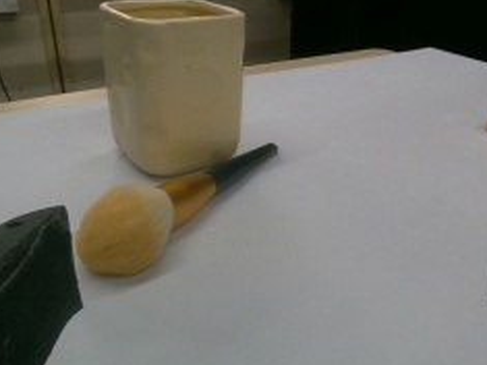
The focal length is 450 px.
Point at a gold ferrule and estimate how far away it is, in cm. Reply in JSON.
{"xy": [189, 189], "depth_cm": 27.1}
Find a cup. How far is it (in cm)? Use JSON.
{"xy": [170, 38], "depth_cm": 27.1}
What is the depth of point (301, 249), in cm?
26.0
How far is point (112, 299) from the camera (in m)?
0.220
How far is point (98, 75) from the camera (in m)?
1.571
